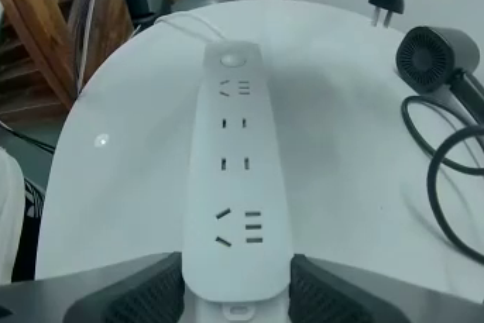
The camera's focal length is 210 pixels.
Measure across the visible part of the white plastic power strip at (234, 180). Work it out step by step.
Physical size ≈ 5.0 cm
Edges: (187, 178), (283, 183)
Size in pixels = sqrt((283 - 187)^2 + (183 - 178)^2) = 96 px
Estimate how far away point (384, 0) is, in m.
0.119
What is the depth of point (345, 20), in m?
0.299
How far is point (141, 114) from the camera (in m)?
0.187
